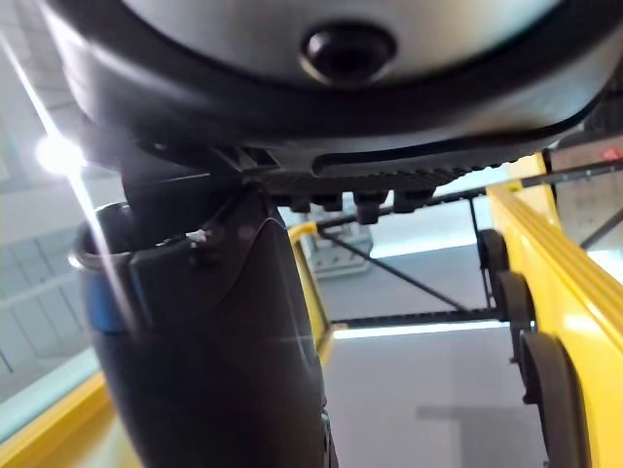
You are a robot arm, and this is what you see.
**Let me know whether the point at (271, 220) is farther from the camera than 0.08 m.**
No

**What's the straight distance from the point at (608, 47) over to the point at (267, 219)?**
0.062 m

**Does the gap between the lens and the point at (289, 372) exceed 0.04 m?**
Yes

